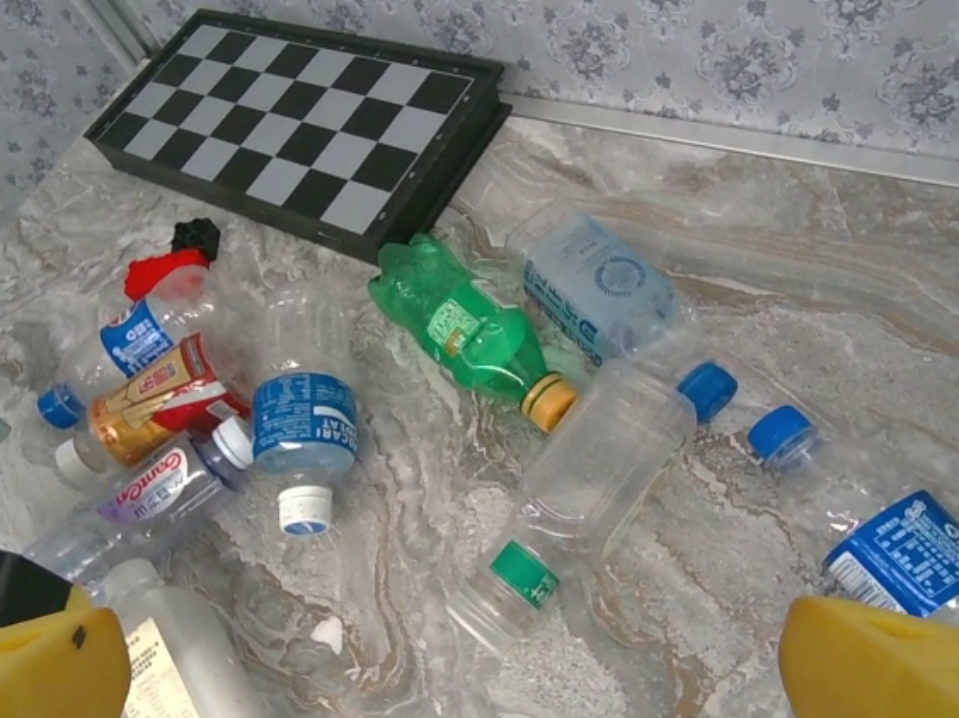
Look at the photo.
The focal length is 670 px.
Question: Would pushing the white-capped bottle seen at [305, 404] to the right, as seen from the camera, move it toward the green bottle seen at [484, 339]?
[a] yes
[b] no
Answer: [a]

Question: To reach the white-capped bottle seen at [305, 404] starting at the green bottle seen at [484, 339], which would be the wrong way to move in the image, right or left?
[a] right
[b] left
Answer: [a]

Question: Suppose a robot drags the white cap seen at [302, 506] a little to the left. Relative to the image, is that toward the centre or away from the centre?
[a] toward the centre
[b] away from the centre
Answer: [b]

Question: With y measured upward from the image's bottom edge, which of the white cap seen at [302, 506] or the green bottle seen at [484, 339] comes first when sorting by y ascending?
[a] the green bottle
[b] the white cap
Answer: [b]

